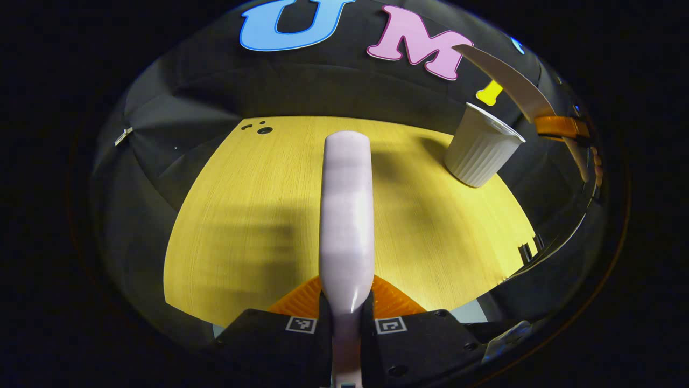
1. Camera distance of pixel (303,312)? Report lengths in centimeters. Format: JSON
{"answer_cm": 8}
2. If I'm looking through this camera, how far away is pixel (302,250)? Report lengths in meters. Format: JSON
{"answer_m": 0.28}
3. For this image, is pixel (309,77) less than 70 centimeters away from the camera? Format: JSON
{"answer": true}
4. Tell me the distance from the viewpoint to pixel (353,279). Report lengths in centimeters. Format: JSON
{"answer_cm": 10}
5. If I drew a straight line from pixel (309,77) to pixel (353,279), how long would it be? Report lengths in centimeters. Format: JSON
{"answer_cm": 63}
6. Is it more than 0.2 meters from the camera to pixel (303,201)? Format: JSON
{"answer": true}
